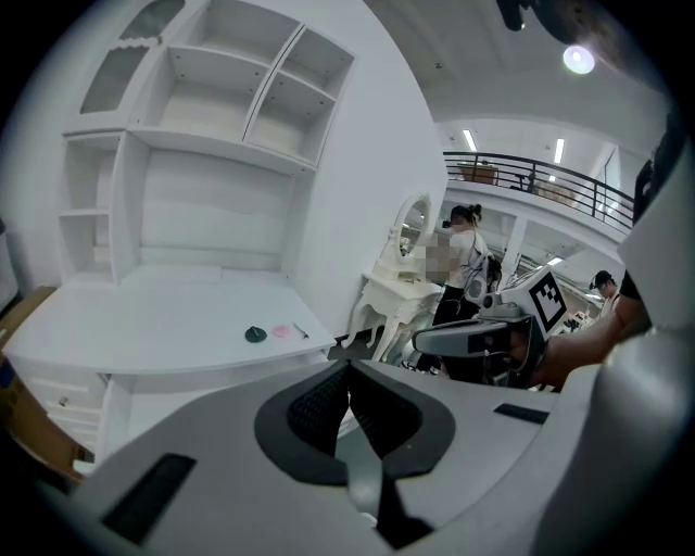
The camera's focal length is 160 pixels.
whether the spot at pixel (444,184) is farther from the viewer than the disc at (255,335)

yes

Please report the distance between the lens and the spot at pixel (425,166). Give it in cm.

131.4 cm.

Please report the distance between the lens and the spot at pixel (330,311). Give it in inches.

It's 50.9 in away.

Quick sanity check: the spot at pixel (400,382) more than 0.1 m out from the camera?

no

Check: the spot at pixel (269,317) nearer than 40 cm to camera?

no

